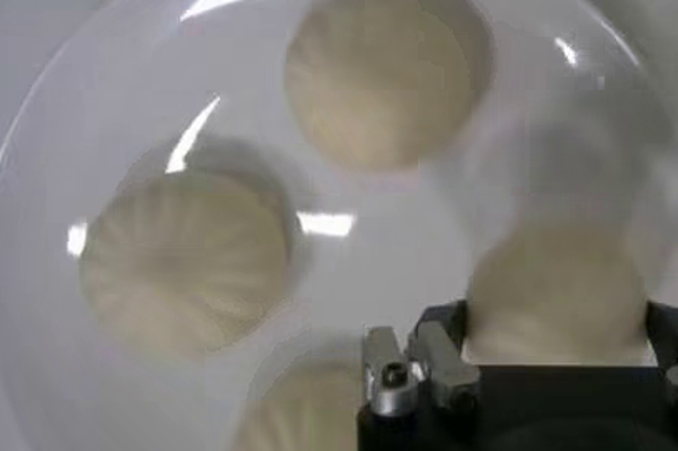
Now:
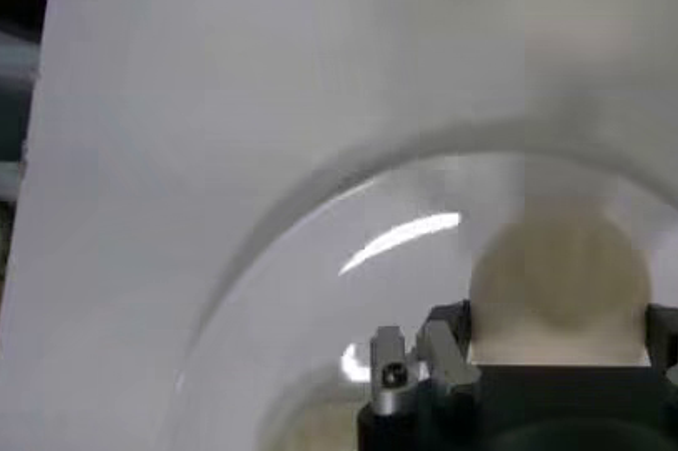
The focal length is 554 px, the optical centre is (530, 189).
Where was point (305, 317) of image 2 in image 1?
[186, 85]
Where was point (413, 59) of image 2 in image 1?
out of view
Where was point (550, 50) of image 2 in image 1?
out of view
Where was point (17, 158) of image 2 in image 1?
out of view
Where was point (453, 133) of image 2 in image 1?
out of view
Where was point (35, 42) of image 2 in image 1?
out of view
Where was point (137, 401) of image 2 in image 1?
out of view
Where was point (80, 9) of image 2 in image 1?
out of view
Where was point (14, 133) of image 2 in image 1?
out of view
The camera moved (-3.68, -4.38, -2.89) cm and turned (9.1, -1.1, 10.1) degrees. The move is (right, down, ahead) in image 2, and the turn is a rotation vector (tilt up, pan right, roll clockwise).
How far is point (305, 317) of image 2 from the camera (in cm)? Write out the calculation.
Match in image 1: (186, 85)
Lens distortion: small
Without the rotation = (186, 85) rotated by (-9.1, 1.1, -10.1) degrees = (198, 234)
Shift in x = 198 - 305 = -107 px
Pixels from centre = 198 - 530 = -332 px
Depth = (focal length · move right - pixels from centre · move ahead) / shift = (554 · (-3.68) - (-332) · (-2.89)) / (-107) = (-2038.72 - 959.48) / (-107) = -2998.2 / (-107) = 28.0 cm
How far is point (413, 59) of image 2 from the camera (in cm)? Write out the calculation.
Match in image 1: out of view, so can't triangulate
Estimated depth ≈ 30.7 cm
